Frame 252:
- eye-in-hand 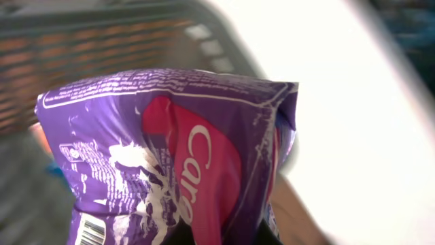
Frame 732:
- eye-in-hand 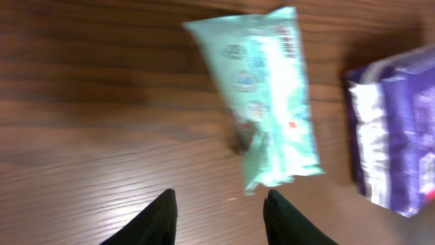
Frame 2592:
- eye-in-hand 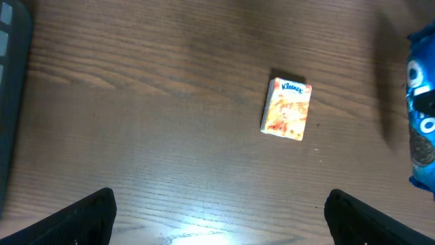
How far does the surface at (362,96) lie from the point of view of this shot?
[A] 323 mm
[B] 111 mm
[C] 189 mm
A
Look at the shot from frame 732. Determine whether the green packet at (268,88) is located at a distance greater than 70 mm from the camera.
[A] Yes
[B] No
A
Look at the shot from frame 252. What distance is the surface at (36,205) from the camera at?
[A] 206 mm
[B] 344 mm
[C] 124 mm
B
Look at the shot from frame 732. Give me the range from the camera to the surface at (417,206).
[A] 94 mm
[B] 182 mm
B
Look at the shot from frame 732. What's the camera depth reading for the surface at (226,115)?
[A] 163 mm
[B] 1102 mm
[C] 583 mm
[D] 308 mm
A
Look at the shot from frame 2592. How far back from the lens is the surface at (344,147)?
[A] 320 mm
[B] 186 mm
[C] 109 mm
A
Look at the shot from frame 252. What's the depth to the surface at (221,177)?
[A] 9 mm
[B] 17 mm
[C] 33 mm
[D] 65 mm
D
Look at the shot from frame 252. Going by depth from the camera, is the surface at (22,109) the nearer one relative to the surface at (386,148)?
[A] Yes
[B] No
A
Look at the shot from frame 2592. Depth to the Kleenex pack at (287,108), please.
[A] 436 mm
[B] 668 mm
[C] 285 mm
C
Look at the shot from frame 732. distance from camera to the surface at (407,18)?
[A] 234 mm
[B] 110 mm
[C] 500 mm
A
